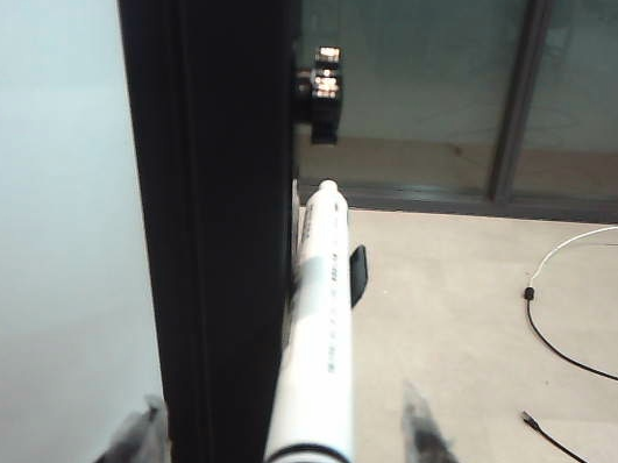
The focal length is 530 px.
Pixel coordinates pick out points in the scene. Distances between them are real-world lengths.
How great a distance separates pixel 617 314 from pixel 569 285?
15.3 cm

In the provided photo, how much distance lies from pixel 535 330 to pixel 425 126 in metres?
0.727

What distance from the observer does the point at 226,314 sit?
0.131 metres

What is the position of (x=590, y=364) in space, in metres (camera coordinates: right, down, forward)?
(0.685, 0.324, 1.275)

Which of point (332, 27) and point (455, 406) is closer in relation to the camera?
point (455, 406)

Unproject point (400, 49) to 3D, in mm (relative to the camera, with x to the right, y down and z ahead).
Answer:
(280, -556, 1586)

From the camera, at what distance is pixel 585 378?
4.057 ft

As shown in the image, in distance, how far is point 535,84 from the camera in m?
1.596

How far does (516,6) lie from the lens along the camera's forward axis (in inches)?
58.86

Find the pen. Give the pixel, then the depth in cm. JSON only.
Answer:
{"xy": [315, 340], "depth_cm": 11.2}

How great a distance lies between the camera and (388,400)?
1164 mm

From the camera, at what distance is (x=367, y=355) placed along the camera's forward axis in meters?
1.281

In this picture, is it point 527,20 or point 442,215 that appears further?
point 442,215

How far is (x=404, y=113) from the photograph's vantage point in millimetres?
1695

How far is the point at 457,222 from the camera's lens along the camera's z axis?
1.847 meters

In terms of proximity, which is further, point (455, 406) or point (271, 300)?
point (455, 406)

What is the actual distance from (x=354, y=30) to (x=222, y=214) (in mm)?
1574

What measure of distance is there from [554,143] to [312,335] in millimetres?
1805
